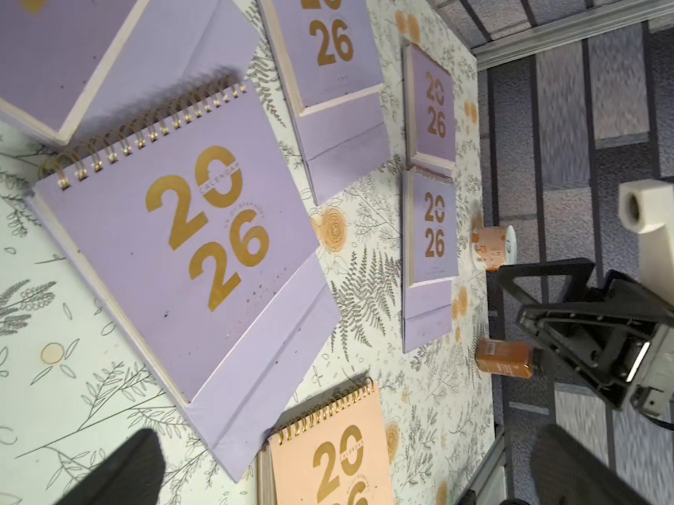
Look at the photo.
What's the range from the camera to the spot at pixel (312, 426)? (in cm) approximately 33 centimetres
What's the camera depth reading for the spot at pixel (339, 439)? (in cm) approximately 35 centimetres
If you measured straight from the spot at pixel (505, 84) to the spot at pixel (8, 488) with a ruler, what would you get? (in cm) approximately 91 centimetres
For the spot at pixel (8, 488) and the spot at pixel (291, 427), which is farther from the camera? the spot at pixel (291, 427)
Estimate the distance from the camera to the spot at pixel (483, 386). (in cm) approximately 72 centimetres
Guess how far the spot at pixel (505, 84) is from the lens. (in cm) approximately 80 centimetres
